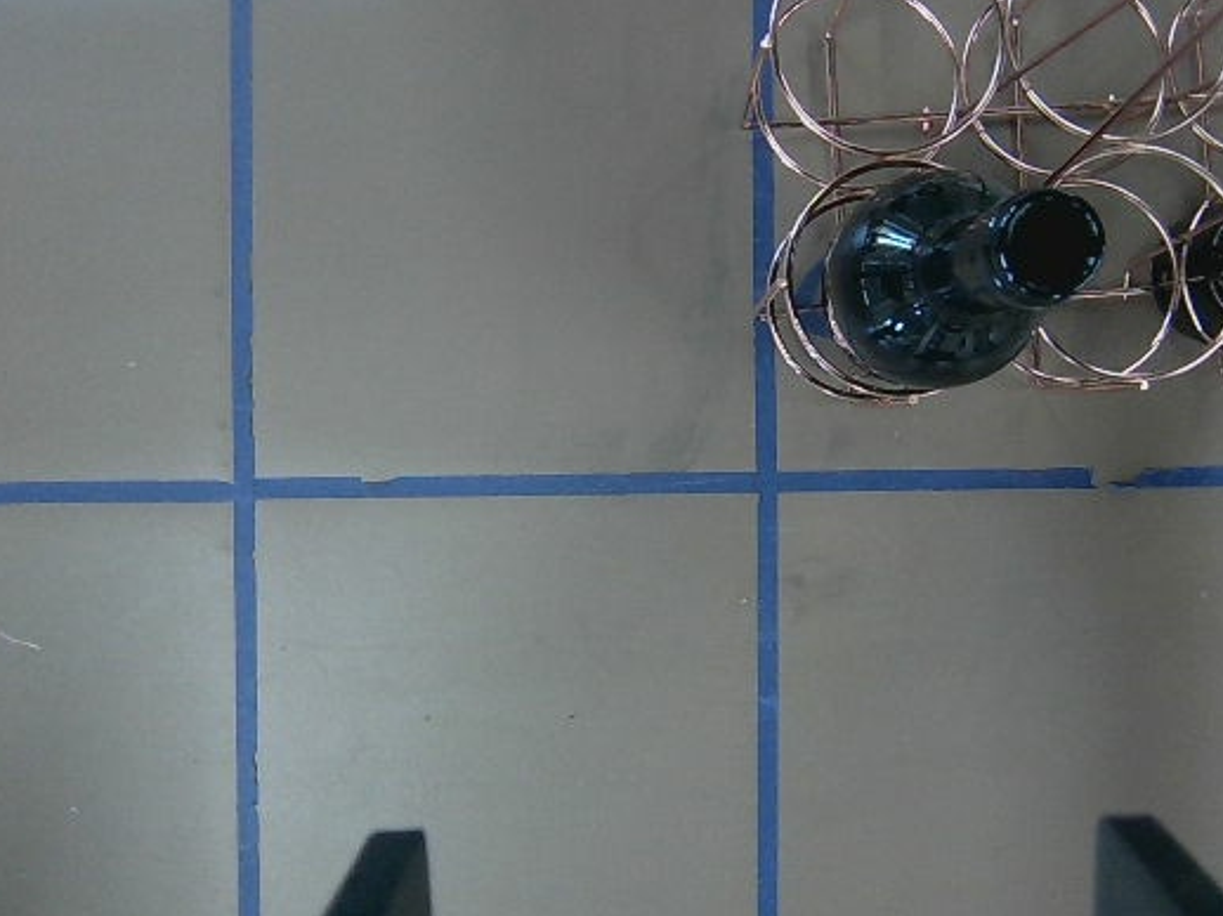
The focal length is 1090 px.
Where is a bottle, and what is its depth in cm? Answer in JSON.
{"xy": [943, 267], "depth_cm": 31.4}
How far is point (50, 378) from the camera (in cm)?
50.8
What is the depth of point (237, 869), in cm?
51.3
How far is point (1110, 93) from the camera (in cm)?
51.5
